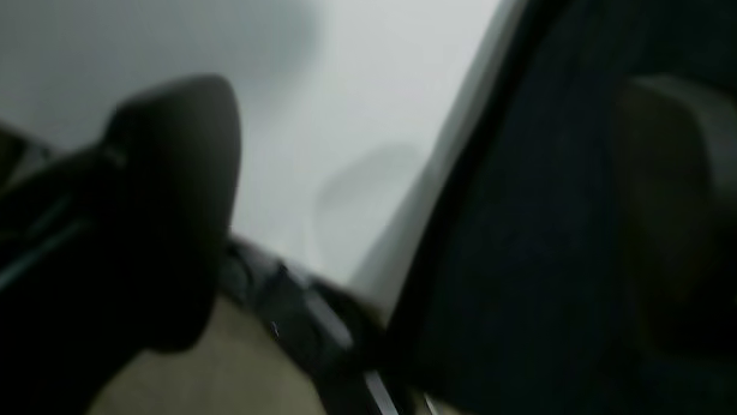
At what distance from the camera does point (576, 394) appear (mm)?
About 188 mm.
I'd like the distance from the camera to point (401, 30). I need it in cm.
Close to 18.5 cm.
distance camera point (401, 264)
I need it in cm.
About 19.0 cm from the camera.
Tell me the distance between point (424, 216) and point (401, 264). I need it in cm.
roughly 1.5 cm
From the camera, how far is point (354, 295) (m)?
Approximately 0.192 m.
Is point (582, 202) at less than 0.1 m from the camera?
nope
